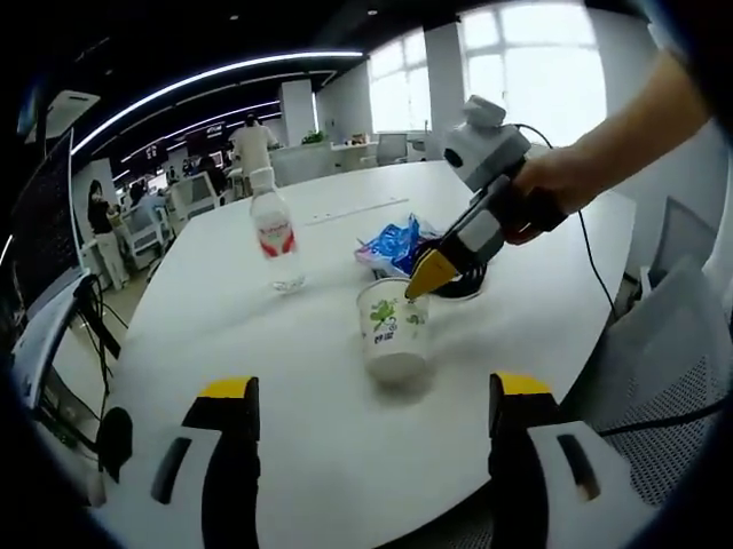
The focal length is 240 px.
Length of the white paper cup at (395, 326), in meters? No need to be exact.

Approx. 0.10 m

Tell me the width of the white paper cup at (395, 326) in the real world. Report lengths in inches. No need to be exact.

Approx. 2 in

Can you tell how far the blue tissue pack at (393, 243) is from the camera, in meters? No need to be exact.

Approx. 0.36 m

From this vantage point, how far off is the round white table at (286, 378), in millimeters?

Approx. 218 mm

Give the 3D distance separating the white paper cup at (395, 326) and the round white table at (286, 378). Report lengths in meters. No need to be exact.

Approx. 0.13 m

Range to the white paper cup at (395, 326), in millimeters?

Approx. 197 mm

